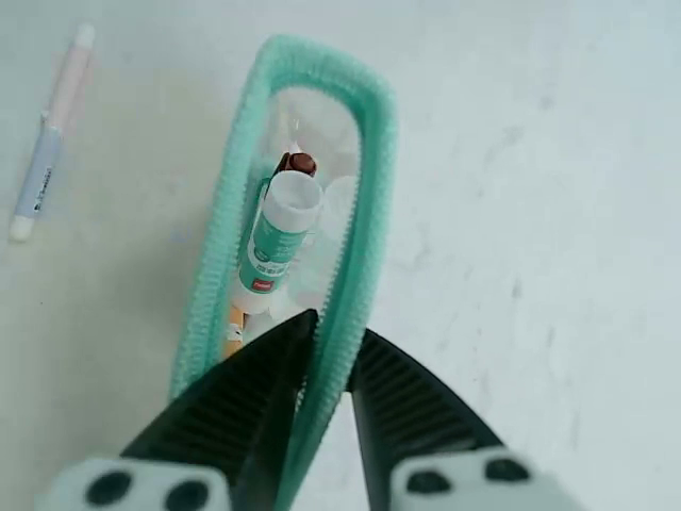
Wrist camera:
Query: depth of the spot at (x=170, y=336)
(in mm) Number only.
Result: 296
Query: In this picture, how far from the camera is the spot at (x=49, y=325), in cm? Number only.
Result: 29.8
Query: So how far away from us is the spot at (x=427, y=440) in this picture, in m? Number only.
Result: 0.087
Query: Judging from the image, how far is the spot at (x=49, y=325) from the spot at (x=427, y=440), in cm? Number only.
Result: 28.5
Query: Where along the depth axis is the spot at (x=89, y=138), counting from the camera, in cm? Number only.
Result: 31.2
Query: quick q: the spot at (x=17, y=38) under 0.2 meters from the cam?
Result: No.
